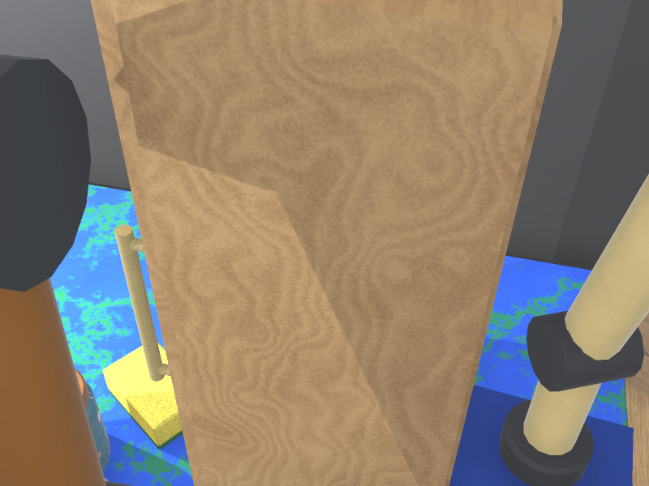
**Need to know how much deeper the surface at <130, 379> is than the surface at <247, 228>. Answer in a sentence.**
Behind the surface at <247, 228>, at a greater camera distance, sits the surface at <130, 379>, by 34.5 cm.

**which is deeper the surface at <625, 203> or the surface at <646, 248>
Answer in a sentence.**
In terms of distance to the camera, between the surface at <625, 203> and the surface at <646, 248> the larger belongs to the surface at <625, 203>.

**The surface at <192, 417> is how far from the camera? Answer in a sentence.**
In this image, the depth of the surface at <192, 417> is roughly 49.1 cm.

**Order the surface at <182, 298> and the surface at <167, 404> by distance to the camera: which is closest? Answer in a sentence.**
Checking the surface at <182, 298> against the surface at <167, 404>, the one with less depth is the surface at <182, 298>.

**Now find how far the surface at <182, 298> is from the surface at <247, 228>. Answer in a sentence.**
The distance from the surface at <247, 228> to the surface at <182, 298> is 7.6 cm.

**Work out how far the surface at <625, 203> is from the surface at <167, 404>. Answer in a sentence.**
The surface at <625, 203> and the surface at <167, 404> are 55.8 cm apart.

